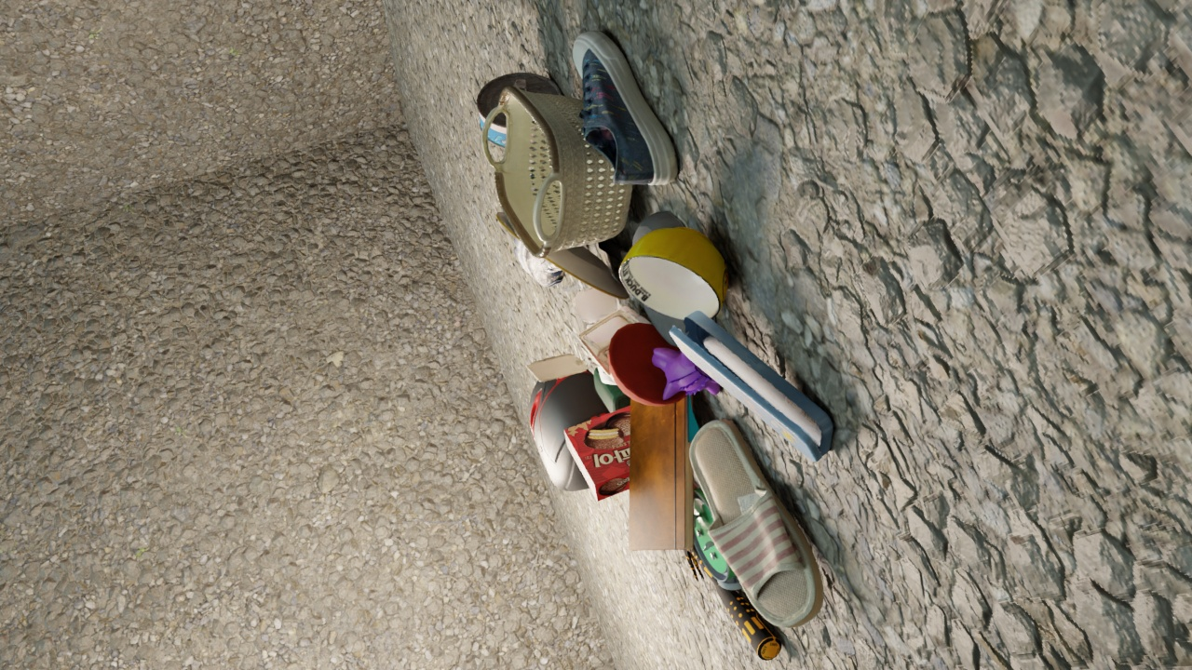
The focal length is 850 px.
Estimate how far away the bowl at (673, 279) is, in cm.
92.6
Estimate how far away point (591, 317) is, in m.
1.298
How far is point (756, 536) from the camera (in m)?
0.965
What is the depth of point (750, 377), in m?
0.847
